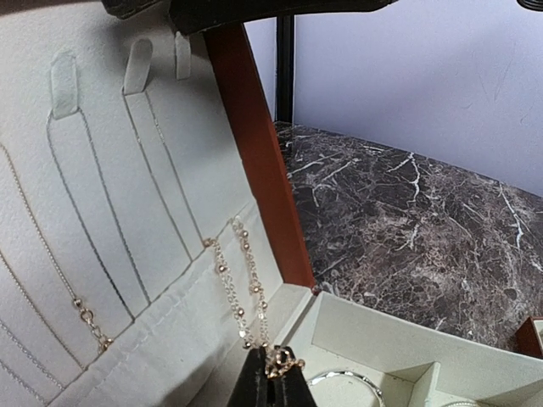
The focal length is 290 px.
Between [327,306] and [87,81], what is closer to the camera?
[87,81]

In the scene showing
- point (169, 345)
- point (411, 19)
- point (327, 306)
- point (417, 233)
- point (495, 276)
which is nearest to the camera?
point (169, 345)

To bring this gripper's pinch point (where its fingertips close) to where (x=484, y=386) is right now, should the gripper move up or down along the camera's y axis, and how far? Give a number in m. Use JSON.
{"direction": "down", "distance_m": 0.057}

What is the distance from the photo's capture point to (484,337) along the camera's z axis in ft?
0.566

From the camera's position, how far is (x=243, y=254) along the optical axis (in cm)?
13.2

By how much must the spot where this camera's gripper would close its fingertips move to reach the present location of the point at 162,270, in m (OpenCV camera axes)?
(-0.039, -0.030, 0.006)

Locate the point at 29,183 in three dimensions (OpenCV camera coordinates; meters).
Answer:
(-0.063, -0.006, 0.060)

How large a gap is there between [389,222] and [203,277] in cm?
25.5

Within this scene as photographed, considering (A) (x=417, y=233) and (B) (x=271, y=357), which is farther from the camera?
(A) (x=417, y=233)

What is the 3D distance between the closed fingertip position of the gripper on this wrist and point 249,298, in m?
0.045

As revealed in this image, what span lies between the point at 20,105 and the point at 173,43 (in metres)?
0.063

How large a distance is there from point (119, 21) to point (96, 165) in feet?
0.163

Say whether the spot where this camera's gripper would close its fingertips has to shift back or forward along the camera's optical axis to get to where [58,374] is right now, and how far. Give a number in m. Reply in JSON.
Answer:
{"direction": "back", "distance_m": 0.031}

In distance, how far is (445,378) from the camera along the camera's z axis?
132mm

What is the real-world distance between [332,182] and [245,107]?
0.283 metres

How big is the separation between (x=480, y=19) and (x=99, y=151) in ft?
1.963

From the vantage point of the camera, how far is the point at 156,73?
0.305ft

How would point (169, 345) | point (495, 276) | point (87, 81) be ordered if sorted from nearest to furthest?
1. point (87, 81)
2. point (169, 345)
3. point (495, 276)

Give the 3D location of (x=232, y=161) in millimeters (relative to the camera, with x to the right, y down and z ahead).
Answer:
(-14, -19, 129)

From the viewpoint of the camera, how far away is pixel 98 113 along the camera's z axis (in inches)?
3.03

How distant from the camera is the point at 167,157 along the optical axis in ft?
0.330

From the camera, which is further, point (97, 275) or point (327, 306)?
point (327, 306)

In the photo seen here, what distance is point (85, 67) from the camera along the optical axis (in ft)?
0.230

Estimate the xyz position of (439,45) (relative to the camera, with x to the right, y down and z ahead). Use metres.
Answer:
(0.325, -0.297, 0.418)

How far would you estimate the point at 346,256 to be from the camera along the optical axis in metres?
0.264

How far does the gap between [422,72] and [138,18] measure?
21.65 inches

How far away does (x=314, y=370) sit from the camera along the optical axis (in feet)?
0.554
